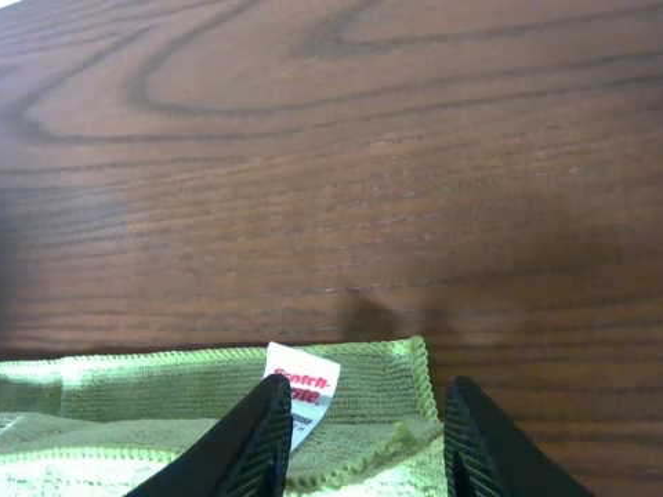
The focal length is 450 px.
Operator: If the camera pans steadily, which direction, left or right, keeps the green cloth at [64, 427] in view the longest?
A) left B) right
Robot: A
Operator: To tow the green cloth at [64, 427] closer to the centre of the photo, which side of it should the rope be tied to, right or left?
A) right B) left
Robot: A
